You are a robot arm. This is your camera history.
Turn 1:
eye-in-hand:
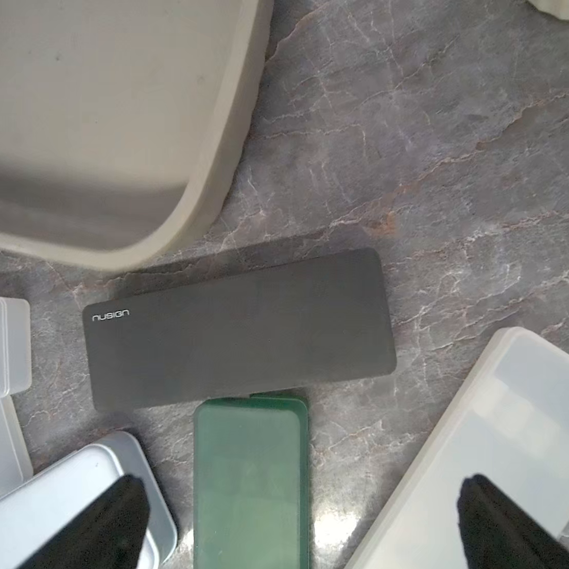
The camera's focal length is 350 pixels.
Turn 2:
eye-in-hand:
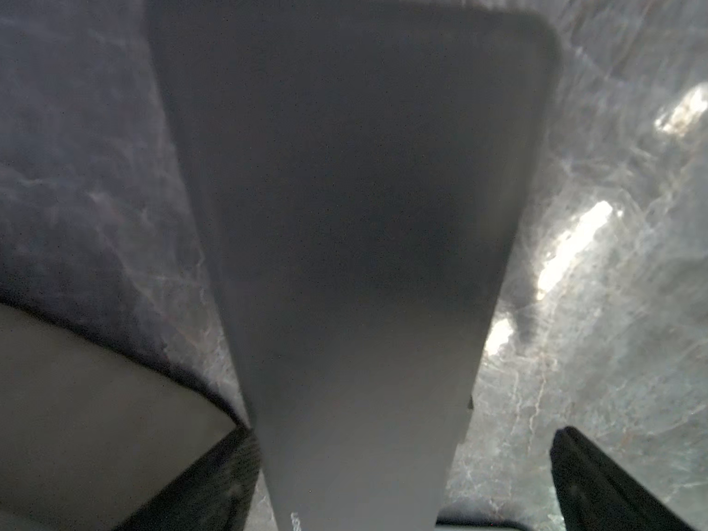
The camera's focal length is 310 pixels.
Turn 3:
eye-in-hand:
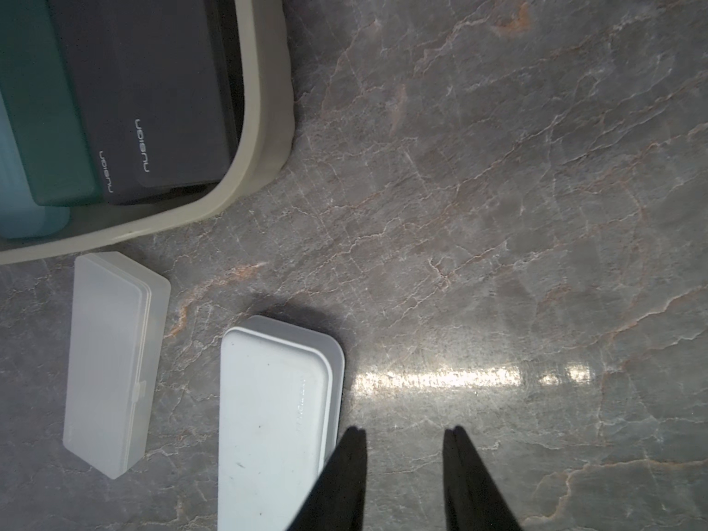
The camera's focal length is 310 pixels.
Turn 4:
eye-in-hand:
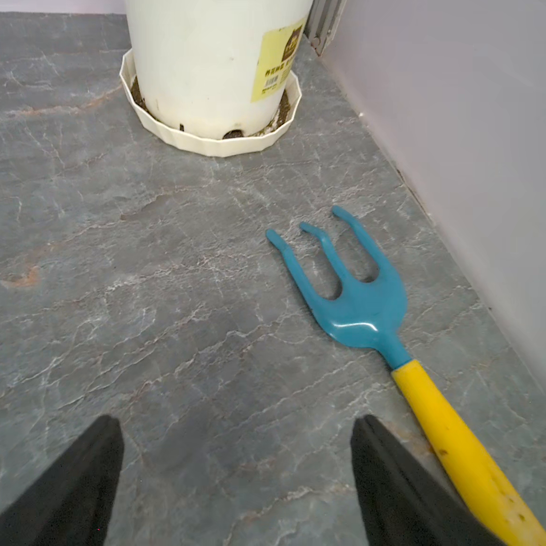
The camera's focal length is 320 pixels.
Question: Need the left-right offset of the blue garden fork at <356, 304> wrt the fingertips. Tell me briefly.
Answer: Something like 7.9 centimeters to the right.

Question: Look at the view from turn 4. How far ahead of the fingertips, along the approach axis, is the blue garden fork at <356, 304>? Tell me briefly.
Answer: 11.1 centimeters more.

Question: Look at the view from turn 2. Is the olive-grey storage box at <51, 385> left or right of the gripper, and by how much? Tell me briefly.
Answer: 11.3 centimeters to the left, more or less.

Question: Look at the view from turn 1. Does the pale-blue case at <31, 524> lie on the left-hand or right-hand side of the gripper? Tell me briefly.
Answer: Left!

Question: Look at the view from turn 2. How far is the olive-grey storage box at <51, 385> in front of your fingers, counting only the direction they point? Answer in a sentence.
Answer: The olive-grey storage box at <51, 385> is 1.0 centimeters ahead.

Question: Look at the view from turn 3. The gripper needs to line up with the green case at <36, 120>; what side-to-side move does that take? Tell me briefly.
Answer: Looks like 26.0 centimeters to the left.

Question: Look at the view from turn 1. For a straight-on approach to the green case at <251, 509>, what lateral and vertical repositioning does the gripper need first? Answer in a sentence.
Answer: That's 2.8 centimeters to the left and 10.1 centimeters down.

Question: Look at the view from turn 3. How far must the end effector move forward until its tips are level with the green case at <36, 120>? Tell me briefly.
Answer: Approx. 17.5 centimeters.

